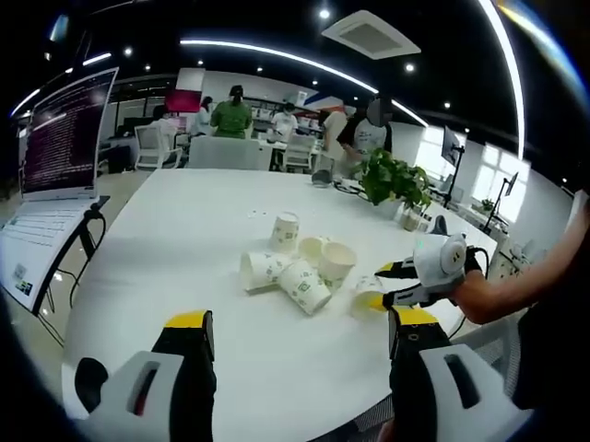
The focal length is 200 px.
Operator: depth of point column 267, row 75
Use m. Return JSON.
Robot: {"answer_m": 4.046}
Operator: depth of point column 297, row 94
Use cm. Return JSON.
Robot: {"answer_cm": 456.3}
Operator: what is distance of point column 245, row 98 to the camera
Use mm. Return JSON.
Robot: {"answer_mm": 3935}
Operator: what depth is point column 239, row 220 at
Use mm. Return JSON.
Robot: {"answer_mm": 577}
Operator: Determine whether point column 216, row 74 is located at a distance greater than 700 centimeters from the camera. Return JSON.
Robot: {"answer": false}
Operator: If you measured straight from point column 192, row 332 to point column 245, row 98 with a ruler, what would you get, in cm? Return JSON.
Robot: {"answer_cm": 509.0}
